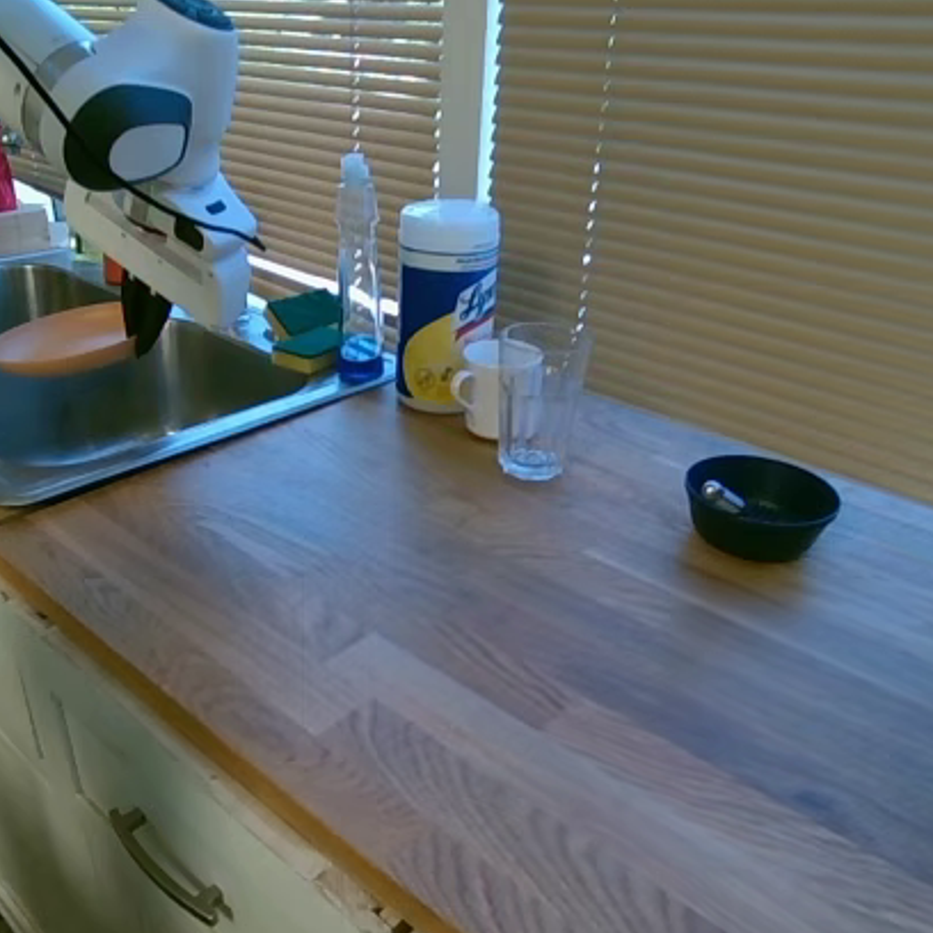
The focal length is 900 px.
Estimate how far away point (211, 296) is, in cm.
80.5
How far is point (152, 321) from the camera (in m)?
0.883
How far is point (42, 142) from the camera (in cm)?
65.6
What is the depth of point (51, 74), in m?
0.631
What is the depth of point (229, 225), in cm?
77.6
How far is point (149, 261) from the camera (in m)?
0.828
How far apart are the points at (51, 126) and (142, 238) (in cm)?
18.3
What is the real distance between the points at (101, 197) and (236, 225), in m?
0.142
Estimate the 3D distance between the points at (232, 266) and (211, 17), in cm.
19.3
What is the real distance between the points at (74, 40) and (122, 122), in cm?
7.2
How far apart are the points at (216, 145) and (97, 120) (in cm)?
13.7
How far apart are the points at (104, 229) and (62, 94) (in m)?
0.213
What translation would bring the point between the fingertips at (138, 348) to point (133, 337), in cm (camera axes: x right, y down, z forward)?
0.1, -0.7, -2.1
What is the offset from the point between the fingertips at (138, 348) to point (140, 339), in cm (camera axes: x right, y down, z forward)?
0.9, -0.4, -2.5
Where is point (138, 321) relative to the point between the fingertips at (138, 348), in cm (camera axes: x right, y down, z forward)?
1.0, -1.9, -3.8
